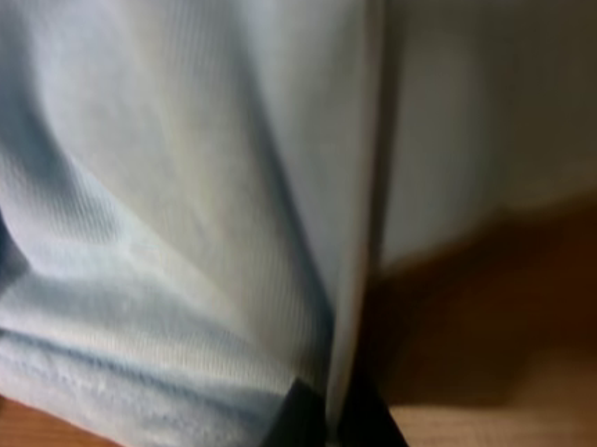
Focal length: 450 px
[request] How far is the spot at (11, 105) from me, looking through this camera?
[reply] About 10.4 cm
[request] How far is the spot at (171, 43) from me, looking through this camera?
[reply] About 8.8 cm
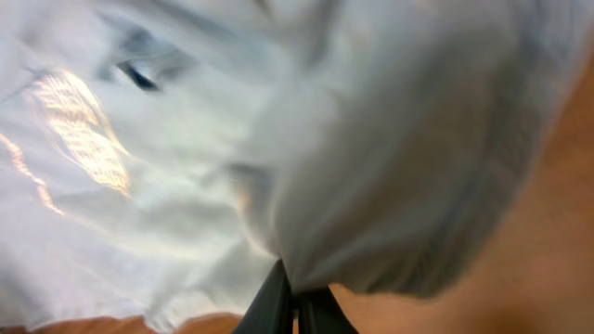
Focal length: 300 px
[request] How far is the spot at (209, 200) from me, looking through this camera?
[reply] About 18.6 cm
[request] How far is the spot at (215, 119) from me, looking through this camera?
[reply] About 16.6 cm
